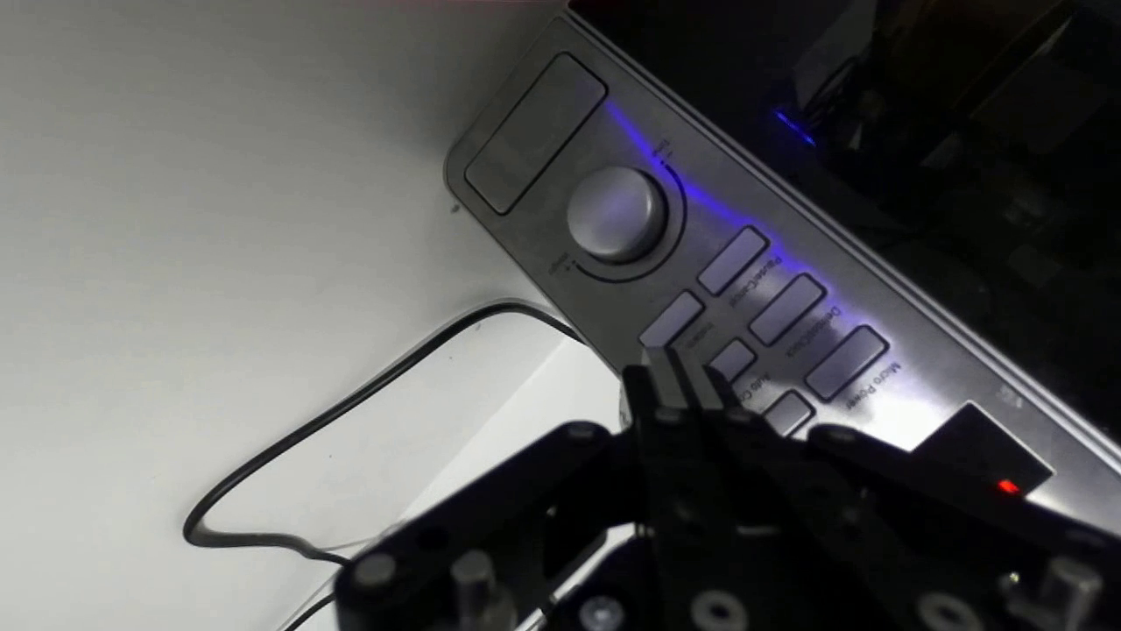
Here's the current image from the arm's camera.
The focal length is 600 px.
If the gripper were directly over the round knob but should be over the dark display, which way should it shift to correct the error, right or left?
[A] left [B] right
[B] right
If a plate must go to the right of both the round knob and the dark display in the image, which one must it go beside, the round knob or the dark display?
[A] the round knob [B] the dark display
[B] the dark display
